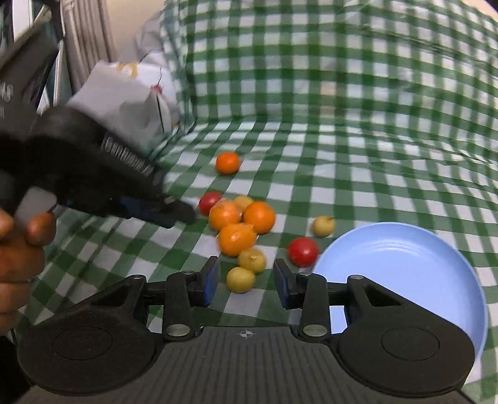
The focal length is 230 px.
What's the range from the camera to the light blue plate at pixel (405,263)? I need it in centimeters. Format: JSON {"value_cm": 21}
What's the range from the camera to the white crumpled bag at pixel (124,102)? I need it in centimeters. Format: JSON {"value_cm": 37}
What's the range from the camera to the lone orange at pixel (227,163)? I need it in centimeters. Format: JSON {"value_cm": 37}
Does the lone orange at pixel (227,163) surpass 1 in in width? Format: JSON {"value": true}
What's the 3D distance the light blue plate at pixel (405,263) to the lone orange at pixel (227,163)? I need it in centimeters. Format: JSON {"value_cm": 29}
